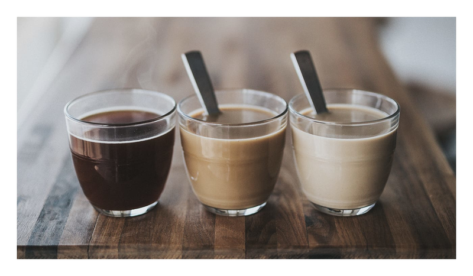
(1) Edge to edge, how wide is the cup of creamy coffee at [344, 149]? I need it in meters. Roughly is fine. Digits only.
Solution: 0.09
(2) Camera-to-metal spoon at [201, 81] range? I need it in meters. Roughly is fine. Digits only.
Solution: 0.58
